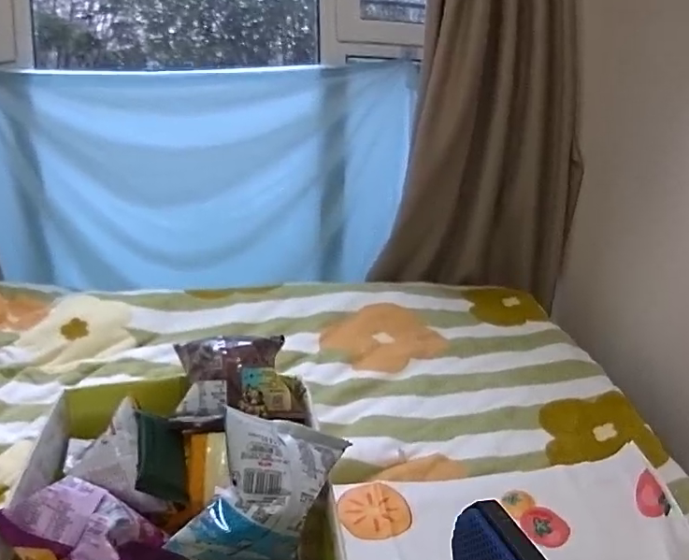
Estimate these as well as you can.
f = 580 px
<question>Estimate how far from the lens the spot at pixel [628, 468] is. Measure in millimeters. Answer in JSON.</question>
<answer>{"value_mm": 637}</answer>
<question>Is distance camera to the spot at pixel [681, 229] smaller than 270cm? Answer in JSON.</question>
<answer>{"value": true}</answer>
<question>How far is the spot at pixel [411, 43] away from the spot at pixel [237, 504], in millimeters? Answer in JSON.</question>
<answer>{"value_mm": 1539}</answer>
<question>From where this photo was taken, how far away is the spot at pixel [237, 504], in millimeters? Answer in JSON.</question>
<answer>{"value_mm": 358}</answer>
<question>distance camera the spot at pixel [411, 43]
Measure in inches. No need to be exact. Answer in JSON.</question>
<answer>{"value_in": 63}</answer>
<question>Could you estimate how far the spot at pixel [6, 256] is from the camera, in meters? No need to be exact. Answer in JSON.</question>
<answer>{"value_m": 1.53}</answer>
